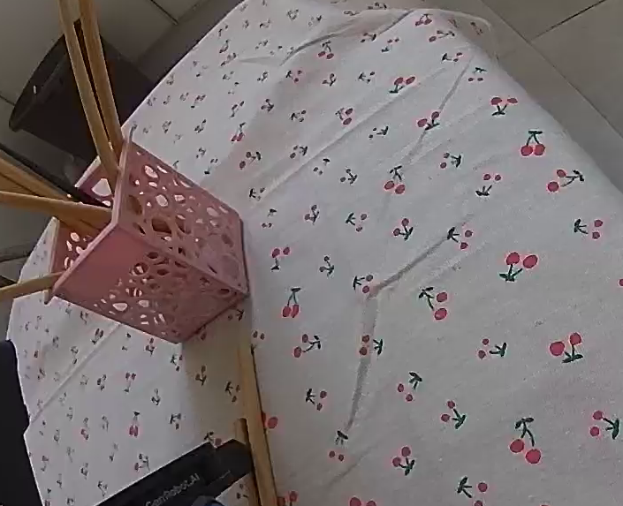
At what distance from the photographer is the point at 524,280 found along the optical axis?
0.22m

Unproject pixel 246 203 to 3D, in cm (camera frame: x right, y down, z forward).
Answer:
(-4.5, -3.4, 37.1)

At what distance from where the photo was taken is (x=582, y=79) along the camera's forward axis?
56.7cm

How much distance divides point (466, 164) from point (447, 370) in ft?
0.36

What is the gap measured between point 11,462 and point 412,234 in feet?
0.69

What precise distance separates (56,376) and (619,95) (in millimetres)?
648

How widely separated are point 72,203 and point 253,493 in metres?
0.20

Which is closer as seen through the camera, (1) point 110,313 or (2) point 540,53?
(1) point 110,313

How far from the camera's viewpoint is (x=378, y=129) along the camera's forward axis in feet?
1.06

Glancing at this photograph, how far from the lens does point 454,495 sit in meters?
0.20

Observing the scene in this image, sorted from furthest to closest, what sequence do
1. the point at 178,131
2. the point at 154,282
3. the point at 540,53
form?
the point at 540,53 > the point at 178,131 > the point at 154,282

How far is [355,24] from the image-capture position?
0.39 metres

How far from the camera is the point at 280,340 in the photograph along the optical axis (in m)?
0.30

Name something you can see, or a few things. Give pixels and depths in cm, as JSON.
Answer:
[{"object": "dark bin", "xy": [48, 105], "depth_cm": 93.0}, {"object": "holder", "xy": [153, 255], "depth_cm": 28.5}]

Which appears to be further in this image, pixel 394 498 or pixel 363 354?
pixel 363 354

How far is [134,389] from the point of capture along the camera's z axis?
37.2 cm

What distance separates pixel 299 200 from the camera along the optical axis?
13.33 inches

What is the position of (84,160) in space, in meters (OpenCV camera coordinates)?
(-0.489, -0.210, 1.082)
